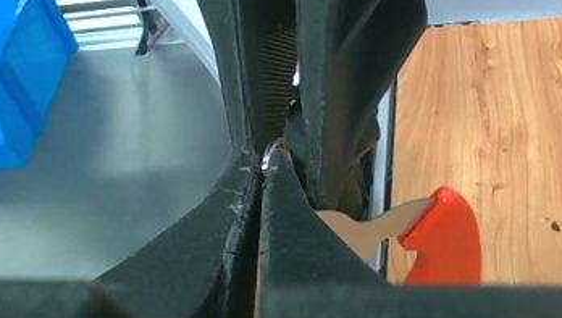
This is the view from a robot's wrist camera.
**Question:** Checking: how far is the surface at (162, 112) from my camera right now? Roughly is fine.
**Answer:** Approximately 29 in

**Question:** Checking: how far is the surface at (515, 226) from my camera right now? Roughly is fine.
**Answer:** Approximately 22 in

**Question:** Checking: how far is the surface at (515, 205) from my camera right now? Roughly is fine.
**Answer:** Approximately 22 in

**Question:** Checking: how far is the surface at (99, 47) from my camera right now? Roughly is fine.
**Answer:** Approximately 34 in

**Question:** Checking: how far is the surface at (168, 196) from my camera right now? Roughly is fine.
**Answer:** Approximately 26 in

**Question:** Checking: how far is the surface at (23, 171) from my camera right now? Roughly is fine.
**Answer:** Approximately 29 in

